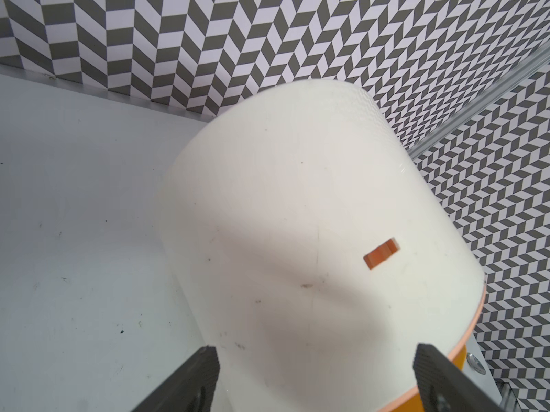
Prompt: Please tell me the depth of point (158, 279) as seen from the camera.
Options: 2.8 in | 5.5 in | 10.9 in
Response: 10.9 in

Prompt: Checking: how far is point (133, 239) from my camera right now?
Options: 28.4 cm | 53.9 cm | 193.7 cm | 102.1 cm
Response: 28.4 cm

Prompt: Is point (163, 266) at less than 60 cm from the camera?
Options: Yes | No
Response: Yes

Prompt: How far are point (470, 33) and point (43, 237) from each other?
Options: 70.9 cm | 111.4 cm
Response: 70.9 cm

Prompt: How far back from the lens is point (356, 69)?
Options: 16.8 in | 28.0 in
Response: 16.8 in

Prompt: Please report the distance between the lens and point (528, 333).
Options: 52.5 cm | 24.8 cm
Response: 52.5 cm

